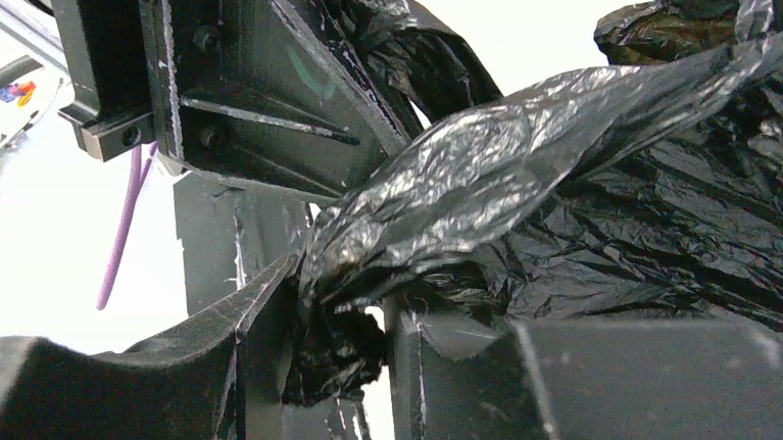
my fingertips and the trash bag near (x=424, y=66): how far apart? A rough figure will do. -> Roughly 3 inches.
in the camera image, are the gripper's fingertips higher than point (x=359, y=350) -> Yes.
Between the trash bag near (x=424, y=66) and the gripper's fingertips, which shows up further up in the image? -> The trash bag near (x=424, y=66).
